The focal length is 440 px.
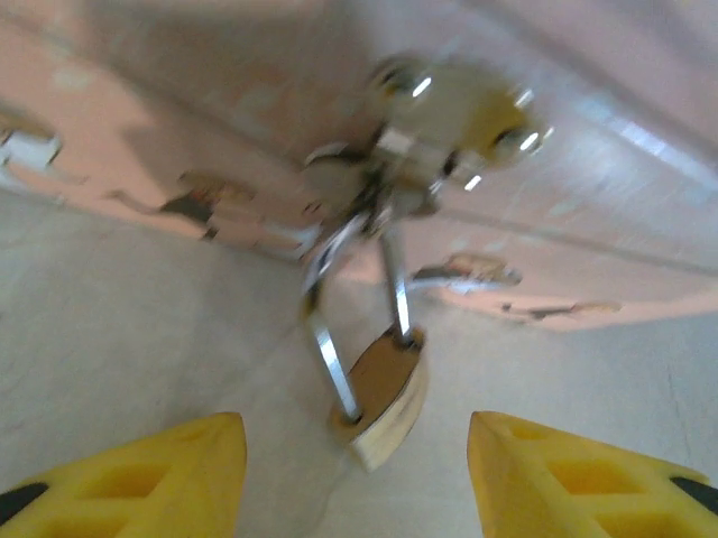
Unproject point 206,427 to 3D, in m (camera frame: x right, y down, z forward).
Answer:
(-0.027, 0.029, 0.082)

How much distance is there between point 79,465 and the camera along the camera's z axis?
68 mm

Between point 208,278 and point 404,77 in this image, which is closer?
point 404,77

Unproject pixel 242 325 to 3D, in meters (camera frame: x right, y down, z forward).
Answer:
(-0.027, 0.014, 0.108)

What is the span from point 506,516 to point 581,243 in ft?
0.166

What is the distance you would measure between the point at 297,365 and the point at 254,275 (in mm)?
26

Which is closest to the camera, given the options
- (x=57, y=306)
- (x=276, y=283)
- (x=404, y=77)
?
(x=404, y=77)

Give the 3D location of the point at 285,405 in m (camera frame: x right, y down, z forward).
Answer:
(-0.017, 0.033, 0.109)

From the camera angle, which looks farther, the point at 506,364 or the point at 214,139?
the point at 506,364

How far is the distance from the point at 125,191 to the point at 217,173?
25 mm

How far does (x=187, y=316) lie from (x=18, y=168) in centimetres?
4.4

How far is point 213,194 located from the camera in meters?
0.083

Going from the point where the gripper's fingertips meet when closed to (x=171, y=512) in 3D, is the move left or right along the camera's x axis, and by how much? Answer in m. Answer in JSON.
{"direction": "left", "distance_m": 0.025}

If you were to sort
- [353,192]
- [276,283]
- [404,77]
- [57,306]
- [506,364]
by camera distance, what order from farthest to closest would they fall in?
[506,364] → [276,283] → [57,306] → [353,192] → [404,77]

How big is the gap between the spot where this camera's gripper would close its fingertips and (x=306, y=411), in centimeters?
2.2

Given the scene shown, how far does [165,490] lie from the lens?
2.41 inches

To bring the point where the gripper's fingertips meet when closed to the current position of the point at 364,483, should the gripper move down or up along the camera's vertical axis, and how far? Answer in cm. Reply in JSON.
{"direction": "down", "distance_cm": 2.0}

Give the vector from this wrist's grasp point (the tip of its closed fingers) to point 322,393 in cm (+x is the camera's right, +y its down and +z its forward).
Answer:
(-0.9, -0.3, 2.1)

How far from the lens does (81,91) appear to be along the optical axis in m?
0.058

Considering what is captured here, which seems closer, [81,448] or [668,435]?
[81,448]

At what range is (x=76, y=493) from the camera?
0.061 m

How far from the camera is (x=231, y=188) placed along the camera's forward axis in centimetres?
7.9

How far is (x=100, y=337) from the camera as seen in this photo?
0.094m

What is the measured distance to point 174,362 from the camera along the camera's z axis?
99 millimetres

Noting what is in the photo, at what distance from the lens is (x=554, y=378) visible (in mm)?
154

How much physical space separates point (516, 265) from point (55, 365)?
0.327 ft

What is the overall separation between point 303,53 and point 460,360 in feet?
0.363
